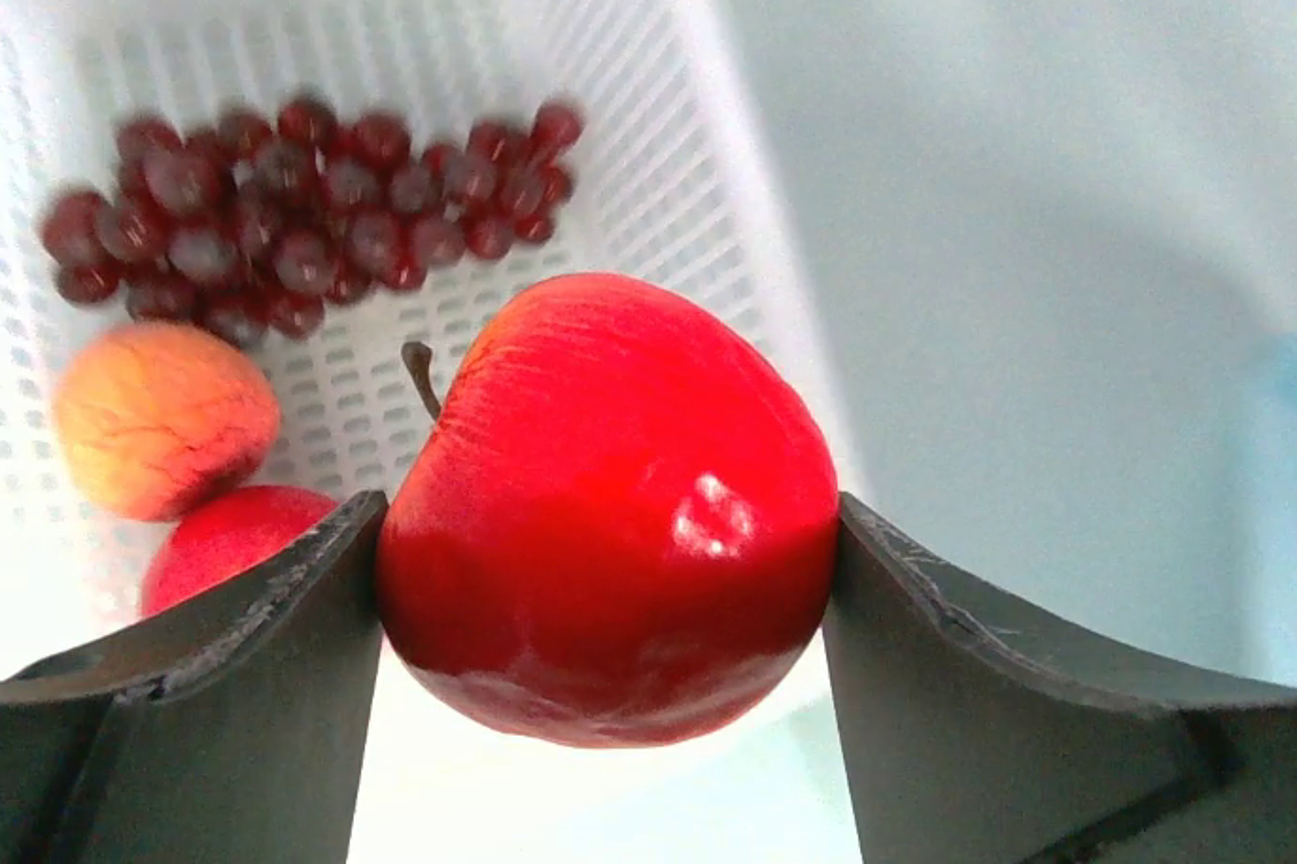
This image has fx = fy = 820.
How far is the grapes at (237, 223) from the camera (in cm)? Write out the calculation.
True size ≈ 18.6 cm
Edges: (44, 248), (573, 182)
Size in pixels = √((573 − 44)² + (248 − 182)²) = 533 px
Depth = focal length × true size ÷ size in pixels = 820 × 18.6 ÷ 533 = 28.6 cm
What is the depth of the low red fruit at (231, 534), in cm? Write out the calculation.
True size ≈ 5.6 cm
Edges: (143, 583), (311, 491)
Size in pixels = √((311 − 143)² + (583 − 491)²) = 192 px
Depth = focal length × true size ÷ size in pixels = 820 × 5.6 ÷ 192 = 23.9 cm
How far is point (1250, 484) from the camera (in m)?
0.405
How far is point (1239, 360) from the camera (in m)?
0.413
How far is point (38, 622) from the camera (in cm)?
23.7
